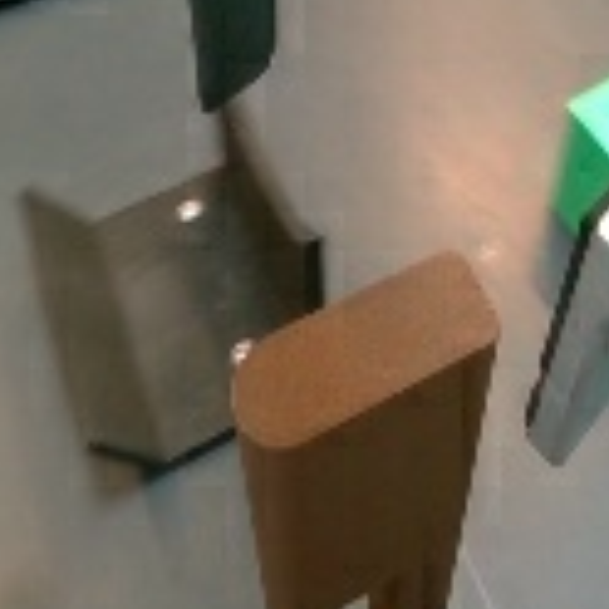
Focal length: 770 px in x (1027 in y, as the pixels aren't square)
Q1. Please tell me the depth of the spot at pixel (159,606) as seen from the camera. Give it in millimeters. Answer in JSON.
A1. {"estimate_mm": 305}

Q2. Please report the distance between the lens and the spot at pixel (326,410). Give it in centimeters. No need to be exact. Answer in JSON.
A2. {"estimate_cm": 17}

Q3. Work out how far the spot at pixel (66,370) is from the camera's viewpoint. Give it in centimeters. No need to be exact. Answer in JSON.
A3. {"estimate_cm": 32}

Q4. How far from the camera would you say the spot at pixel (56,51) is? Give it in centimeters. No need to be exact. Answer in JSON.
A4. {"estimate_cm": 48}

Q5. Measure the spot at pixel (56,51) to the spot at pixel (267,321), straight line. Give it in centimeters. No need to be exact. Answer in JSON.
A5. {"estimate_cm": 22}

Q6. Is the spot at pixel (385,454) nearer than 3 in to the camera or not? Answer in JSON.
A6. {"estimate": false}

